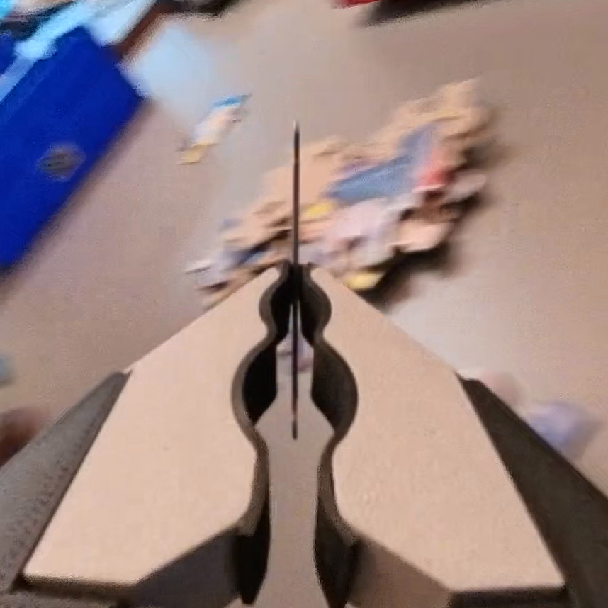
Operator: the depth at the point at [289, 400]? No need to be exact.
Robot: 0.25m
Operator: the depth at the point at [505, 13]? No need to be exact.
Robot: 0.31m
Operator: the depth at the point at [399, 298]? No need to be exact.
Robot: 0.24m
Operator: the depth at the point at [251, 394]? No need to be exact.
Robot: 0.10m
Operator: the depth at the point at [235, 485]? No need to be exact.
Robot: 0.08m
Operator: the depth at the point at [115, 407]? No need to be exact.
Robot: 0.09m
Operator: What distance separates the point at [102, 564] from the camera? No need to be exact.
Robot: 0.06m
